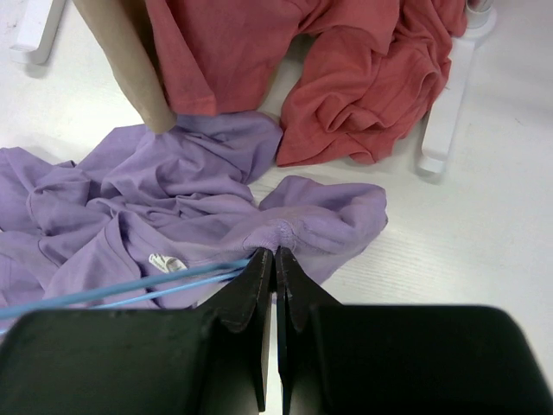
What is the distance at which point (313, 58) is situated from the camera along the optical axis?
37.0 cm

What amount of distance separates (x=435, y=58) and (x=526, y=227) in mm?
206

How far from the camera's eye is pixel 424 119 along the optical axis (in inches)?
14.89

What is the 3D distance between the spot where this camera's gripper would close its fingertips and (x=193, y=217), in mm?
195

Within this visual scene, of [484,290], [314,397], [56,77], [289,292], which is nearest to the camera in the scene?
[314,397]

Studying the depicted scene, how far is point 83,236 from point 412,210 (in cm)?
34.5

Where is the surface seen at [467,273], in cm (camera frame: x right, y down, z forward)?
(20.6, 7.2, 35.9)

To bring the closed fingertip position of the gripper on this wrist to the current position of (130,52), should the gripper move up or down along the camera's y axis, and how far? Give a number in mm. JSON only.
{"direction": "up", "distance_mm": 131}

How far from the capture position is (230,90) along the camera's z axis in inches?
13.16

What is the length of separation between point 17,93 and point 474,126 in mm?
554

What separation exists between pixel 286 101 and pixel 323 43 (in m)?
0.07

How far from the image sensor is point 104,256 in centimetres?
30.9

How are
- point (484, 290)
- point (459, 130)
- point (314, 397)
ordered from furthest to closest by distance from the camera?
point (459, 130), point (484, 290), point (314, 397)

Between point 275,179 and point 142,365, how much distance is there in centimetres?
35.9

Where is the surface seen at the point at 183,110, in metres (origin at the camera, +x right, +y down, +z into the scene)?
(-0.084, -0.090, 0.318)

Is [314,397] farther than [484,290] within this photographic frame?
No

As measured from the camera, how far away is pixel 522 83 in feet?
1.27

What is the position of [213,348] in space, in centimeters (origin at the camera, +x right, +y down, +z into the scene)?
(-0.7, 1.7, 4.0)

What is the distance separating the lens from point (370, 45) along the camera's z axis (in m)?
0.33

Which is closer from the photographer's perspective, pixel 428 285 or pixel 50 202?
pixel 50 202

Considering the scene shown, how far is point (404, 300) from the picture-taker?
0.36 metres

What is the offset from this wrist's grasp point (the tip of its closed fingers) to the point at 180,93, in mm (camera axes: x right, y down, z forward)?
(-81, -118, 146)

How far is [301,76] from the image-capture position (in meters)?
0.38

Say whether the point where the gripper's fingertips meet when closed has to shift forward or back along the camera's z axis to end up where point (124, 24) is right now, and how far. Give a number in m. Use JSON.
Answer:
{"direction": "forward", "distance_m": 0.072}

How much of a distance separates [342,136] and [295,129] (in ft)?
0.17

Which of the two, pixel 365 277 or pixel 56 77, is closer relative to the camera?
pixel 365 277

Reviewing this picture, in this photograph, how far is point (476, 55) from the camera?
395 mm
